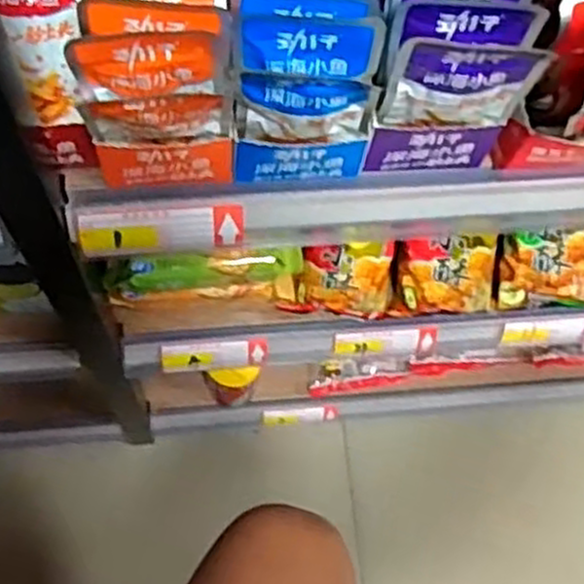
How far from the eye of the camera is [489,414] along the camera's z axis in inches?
43.44

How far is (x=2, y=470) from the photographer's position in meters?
1.052

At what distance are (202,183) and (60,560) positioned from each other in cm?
75.8

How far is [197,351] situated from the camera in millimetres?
704

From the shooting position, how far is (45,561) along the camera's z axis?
3.368ft

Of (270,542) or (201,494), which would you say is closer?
(270,542)

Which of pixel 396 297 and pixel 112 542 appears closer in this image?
pixel 396 297

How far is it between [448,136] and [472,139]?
0.049 ft

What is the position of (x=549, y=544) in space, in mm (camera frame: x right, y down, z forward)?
(345, 334, 1121)

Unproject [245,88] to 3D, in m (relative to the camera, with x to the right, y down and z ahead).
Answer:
(-0.021, -0.094, 0.350)

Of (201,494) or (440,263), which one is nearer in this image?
(440,263)

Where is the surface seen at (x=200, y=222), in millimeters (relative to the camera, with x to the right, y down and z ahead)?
(-53, -41, 450)

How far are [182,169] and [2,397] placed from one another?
751mm

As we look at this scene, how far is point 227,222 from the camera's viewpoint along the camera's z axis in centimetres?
44.6

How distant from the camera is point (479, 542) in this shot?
111.0 centimetres

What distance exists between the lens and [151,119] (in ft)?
1.124

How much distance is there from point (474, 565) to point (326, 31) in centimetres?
92.7

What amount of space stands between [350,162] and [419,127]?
0.043 m

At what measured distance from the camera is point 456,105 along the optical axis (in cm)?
38.0

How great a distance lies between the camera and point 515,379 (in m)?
1.060

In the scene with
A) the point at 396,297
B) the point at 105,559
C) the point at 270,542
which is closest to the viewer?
the point at 270,542

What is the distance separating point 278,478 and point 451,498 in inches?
9.22

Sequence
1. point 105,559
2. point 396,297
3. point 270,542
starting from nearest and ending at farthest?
point 270,542, point 396,297, point 105,559
